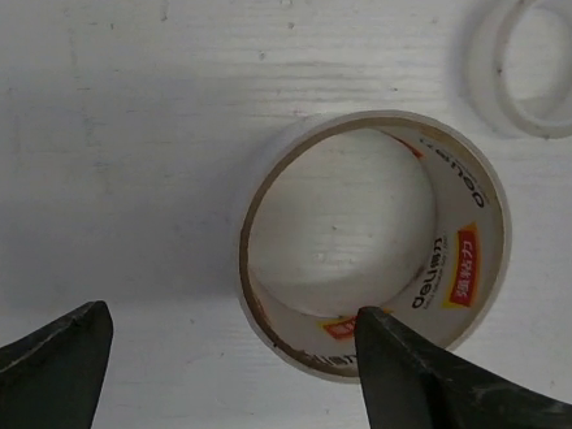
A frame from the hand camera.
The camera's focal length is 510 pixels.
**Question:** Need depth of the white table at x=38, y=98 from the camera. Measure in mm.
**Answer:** 175mm

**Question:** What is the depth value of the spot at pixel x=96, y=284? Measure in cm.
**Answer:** 18.9cm

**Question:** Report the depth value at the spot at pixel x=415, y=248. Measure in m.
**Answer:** 0.203m

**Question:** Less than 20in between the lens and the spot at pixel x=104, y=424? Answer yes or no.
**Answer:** Yes

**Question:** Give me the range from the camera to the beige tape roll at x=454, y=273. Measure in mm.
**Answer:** 181mm

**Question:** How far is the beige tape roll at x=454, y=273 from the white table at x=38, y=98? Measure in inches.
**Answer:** 6.2in

